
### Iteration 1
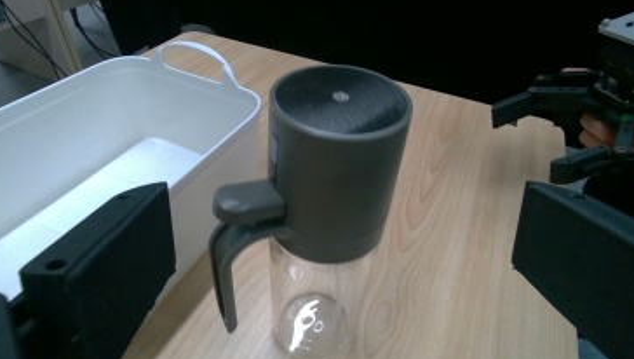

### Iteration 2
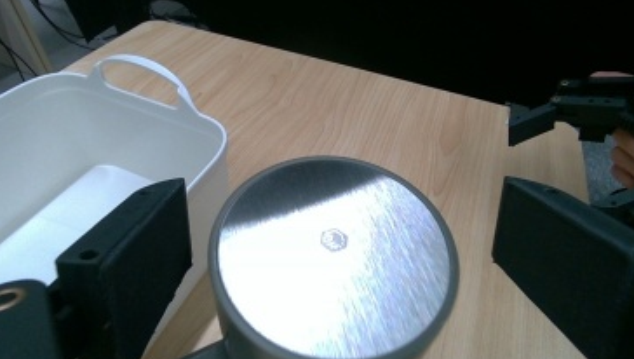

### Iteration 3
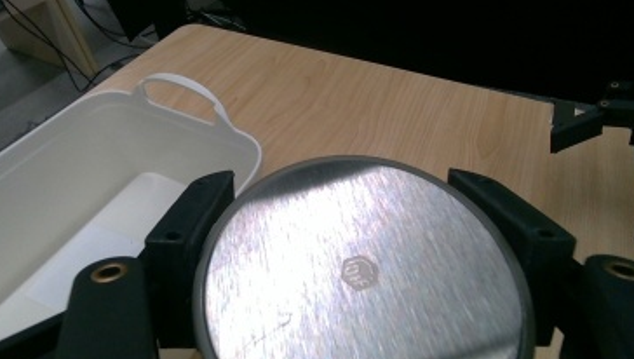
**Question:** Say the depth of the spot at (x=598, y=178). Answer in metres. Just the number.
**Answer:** 0.362

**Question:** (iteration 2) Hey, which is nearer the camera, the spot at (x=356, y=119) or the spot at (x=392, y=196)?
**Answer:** spot at (x=392, y=196)

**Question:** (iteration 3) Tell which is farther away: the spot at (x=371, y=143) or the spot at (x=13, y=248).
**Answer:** spot at (x=371, y=143)

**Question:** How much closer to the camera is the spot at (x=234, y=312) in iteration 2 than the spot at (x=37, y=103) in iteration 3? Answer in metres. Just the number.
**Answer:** 1.358

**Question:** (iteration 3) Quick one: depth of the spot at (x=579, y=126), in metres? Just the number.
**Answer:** 0.299

